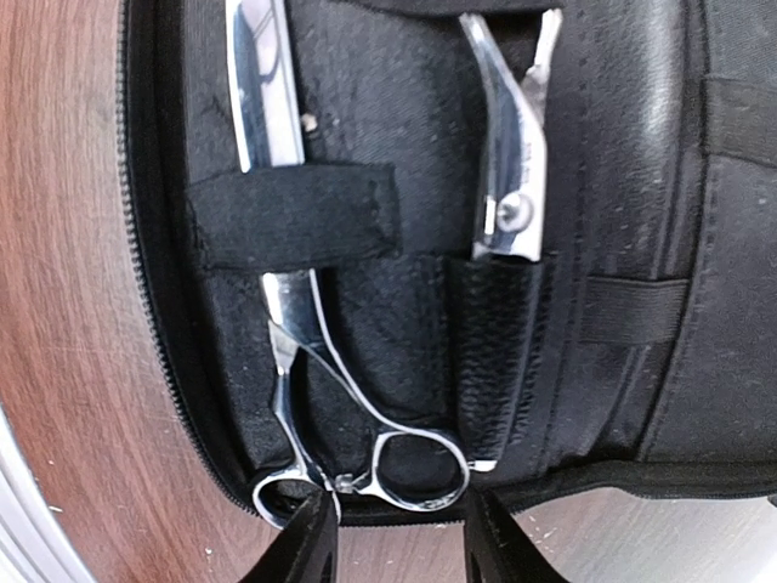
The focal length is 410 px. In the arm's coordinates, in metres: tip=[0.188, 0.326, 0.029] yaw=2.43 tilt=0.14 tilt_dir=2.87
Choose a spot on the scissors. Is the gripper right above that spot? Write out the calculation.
Scissors: at (262, 94)
Spot straight below the gripper: (396, 484)
Gap right in the image ≈ -0.021 m
Gap up in the image ≈ 0.093 m
Image right, in the arm's axes = (cos(yaw), sin(yaw)) = (cos(2.43), sin(2.43)) = (-0.757, 0.653)
Image up, in the arm's axes = (-sin(yaw), cos(yaw)) = (-0.653, -0.757)
Move = gap right × image right + gap up × image up = -0.021 × (-0.757, 0.653) + 0.093 × (-0.653, -0.757) = (-0.045, -0.084) m
Goal = tip + move = (0.188, 0.326) + (-0.045, -0.084) = (0.143, 0.242) m
Distance to move = √((-0.045)² + (-0.084)²) = 0.095 m
Lined up (within 0.02 m)? 0.095 ≥ 0.02, so no
